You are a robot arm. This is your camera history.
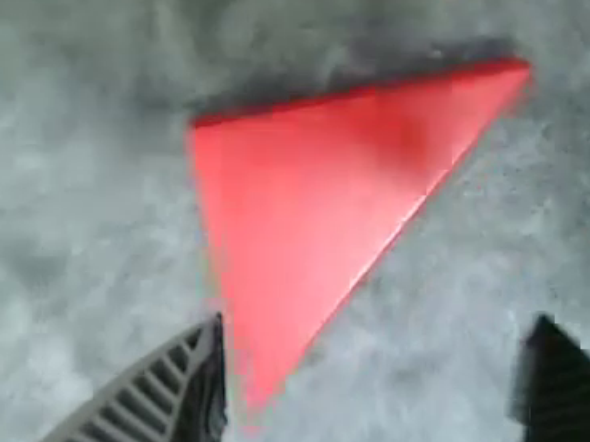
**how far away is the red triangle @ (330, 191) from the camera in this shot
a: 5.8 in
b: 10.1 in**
a: 5.8 in

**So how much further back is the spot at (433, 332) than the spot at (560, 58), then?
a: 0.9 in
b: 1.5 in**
a: 0.9 in

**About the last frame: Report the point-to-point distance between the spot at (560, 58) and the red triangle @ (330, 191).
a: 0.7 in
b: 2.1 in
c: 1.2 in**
b: 2.1 in

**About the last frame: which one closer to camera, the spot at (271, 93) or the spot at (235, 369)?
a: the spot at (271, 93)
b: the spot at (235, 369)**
a: the spot at (271, 93)

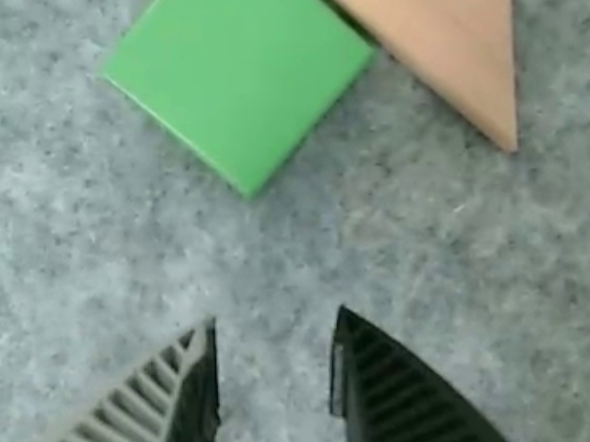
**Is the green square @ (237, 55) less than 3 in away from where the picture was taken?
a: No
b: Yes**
a: No

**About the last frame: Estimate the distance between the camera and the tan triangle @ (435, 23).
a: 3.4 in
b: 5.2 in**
b: 5.2 in

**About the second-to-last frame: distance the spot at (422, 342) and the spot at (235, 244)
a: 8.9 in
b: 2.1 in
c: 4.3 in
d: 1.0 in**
b: 2.1 in

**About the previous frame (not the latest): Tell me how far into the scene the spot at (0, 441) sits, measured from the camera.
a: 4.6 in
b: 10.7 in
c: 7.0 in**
c: 7.0 in

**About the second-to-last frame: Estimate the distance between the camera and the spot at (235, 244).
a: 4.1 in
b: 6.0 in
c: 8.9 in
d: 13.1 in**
b: 6.0 in

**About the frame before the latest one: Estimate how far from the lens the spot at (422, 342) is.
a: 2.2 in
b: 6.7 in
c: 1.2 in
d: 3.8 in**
b: 6.7 in

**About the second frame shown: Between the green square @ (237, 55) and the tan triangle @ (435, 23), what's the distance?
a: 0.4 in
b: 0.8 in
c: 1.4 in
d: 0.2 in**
c: 1.4 in

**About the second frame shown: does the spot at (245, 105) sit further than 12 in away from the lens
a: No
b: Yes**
a: No

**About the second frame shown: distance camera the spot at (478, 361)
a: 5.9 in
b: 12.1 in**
a: 5.9 in

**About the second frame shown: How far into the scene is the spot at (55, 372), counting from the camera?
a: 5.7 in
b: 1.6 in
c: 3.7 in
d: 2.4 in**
a: 5.7 in

